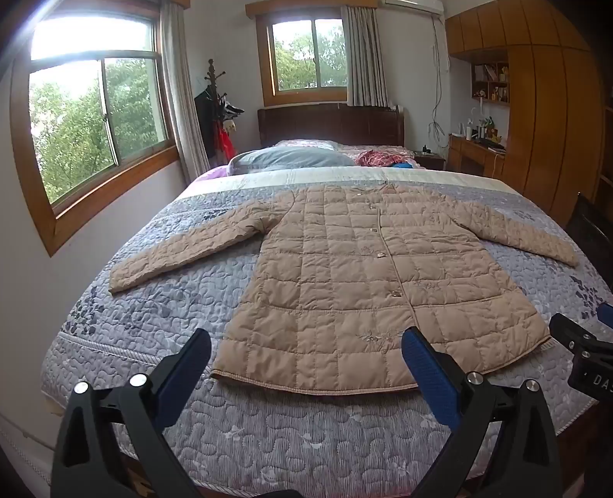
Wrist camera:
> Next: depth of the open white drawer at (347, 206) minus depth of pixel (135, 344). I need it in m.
This photo doesn't show any open white drawer.
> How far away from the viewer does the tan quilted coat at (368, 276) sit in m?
Around 0.35 meters.
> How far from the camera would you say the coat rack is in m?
It's roughly 1.97 meters from the lens.
